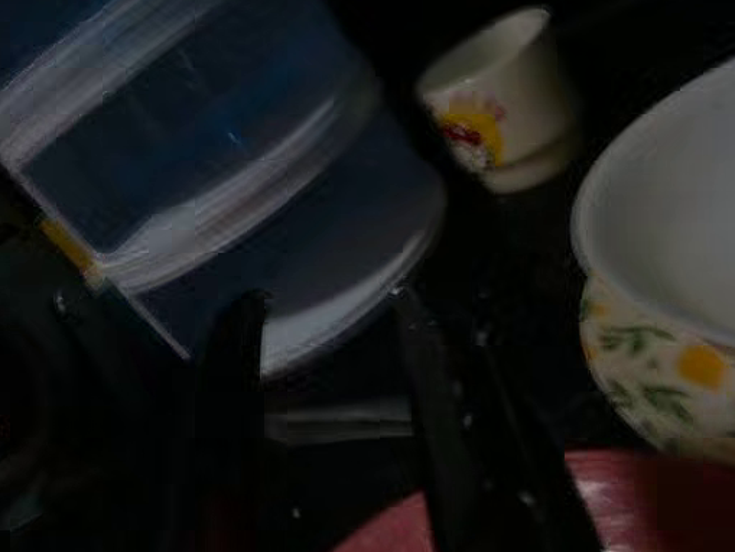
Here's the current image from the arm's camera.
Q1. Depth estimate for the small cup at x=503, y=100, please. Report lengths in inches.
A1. 13.2 in

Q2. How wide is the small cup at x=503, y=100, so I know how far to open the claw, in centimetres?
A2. 7.7 cm

